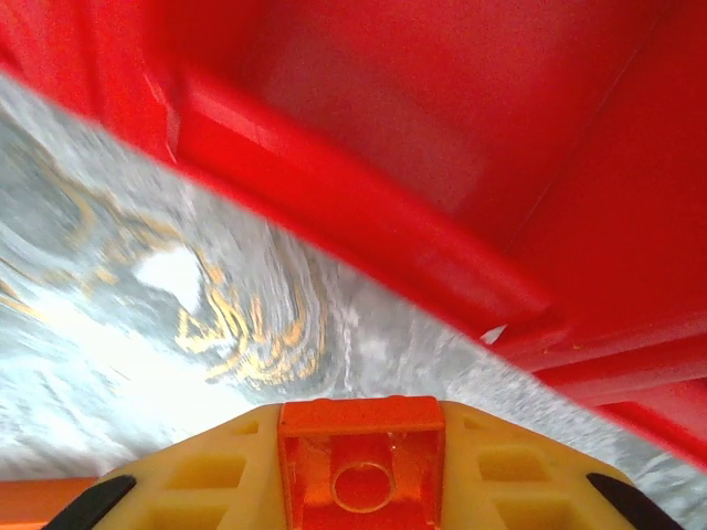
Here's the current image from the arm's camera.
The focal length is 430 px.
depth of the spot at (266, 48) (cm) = 11.8
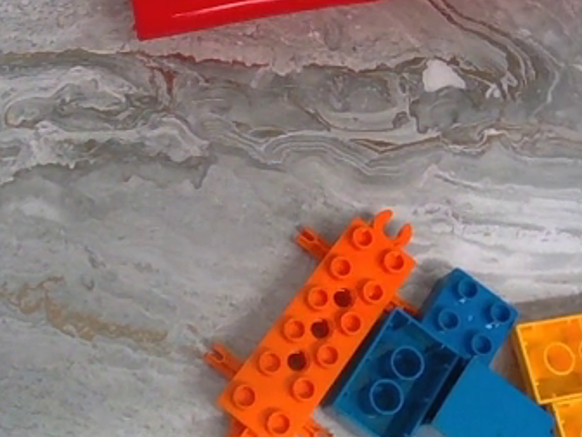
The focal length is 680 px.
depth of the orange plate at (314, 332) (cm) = 27.2
